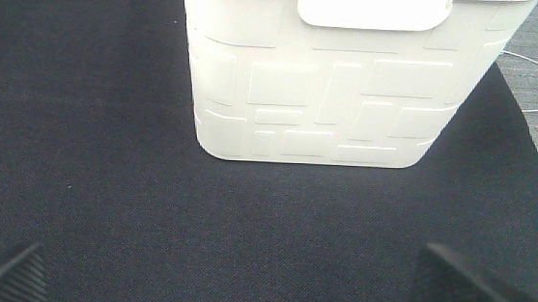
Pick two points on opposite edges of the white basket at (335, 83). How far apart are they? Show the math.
Physical size ≈ 20.4 cm
Opposite edges: (189, 53), (499, 53)
Size in pixels = 499 - 189 = 310 px
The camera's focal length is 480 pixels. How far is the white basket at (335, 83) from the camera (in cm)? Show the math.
Depth = focal length * physical size / size in pixels = 480 * 20.4 / 310 = 31.6 cm
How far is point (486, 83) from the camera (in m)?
0.50
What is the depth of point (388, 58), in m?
0.32
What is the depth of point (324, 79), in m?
0.34
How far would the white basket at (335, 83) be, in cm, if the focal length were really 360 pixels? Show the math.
Depth = focal length * physical size / size in pixels = 360 * 20.4 / 310 = 23.7 cm
